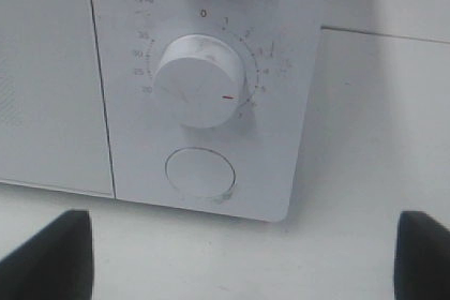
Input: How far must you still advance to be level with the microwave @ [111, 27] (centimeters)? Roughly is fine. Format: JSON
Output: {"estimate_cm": 12}
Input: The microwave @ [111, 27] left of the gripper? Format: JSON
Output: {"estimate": true}
